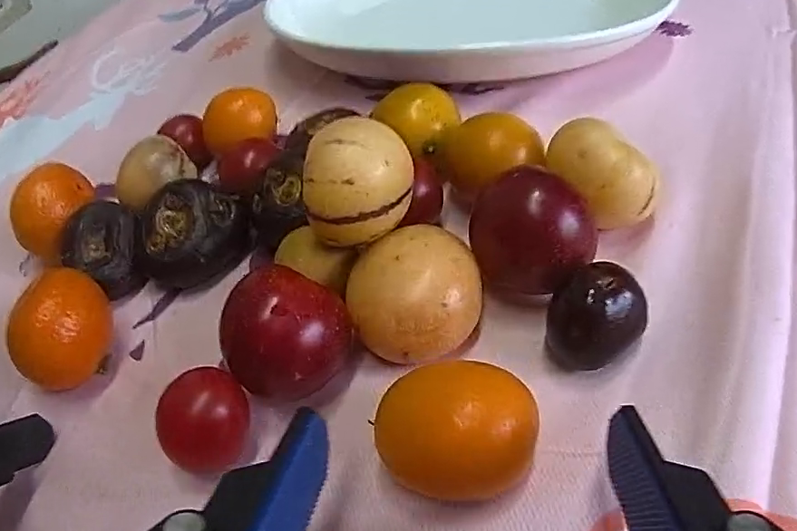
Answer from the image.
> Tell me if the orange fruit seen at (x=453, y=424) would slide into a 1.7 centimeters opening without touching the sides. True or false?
false
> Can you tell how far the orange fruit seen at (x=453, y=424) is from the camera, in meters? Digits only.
0.126
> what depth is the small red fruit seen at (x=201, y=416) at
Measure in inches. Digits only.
5.3
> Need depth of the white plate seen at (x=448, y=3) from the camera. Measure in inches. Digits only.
13.7
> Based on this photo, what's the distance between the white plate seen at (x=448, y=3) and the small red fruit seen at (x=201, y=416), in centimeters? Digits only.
31.4
